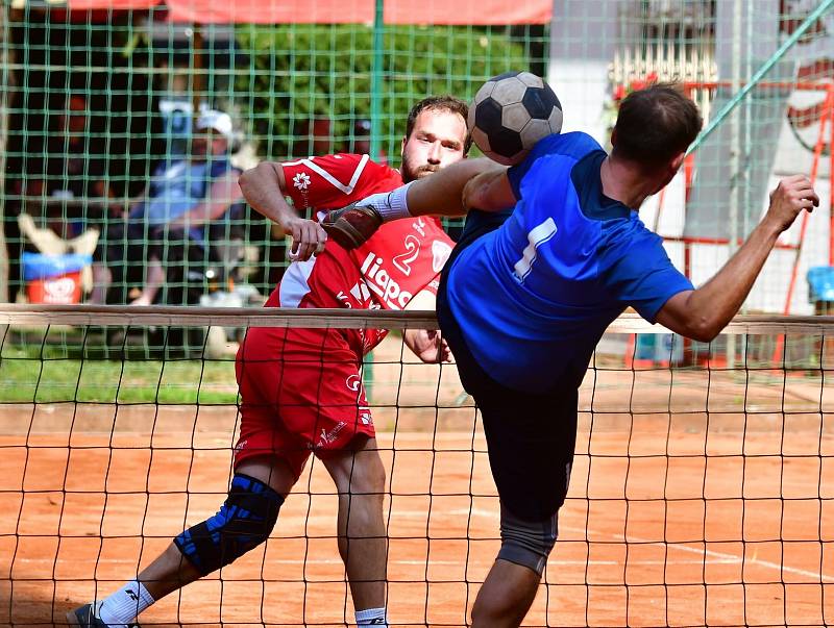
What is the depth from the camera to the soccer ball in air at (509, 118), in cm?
770.3
